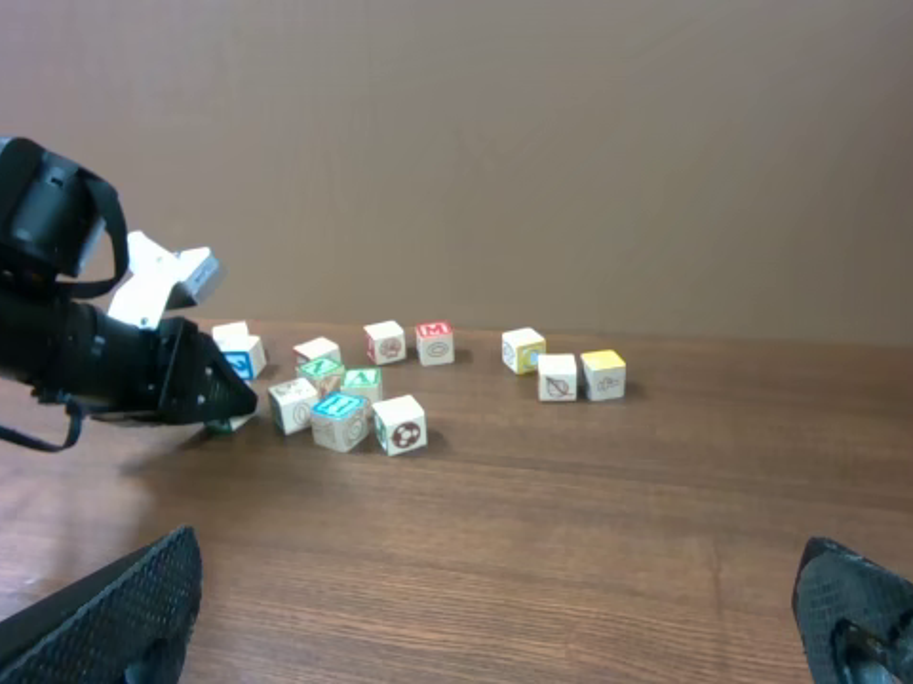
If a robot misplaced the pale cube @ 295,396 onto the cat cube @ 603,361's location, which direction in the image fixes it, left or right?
Left.
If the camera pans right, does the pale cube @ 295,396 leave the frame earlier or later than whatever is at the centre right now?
Earlier.
